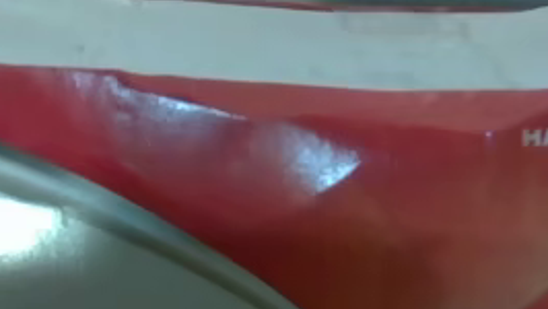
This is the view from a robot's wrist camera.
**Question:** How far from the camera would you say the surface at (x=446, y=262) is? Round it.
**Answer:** 6 cm

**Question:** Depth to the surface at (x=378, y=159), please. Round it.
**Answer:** 5 cm

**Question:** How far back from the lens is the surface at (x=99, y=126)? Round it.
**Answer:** 5 cm

